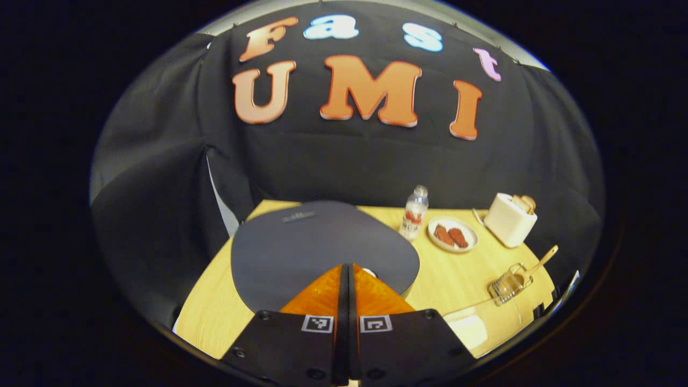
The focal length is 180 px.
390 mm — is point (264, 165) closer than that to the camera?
no
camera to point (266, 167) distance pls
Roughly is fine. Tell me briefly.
Depth: 688 mm.
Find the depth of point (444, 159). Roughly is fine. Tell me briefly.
Point (444, 159) sits about 625 mm away.
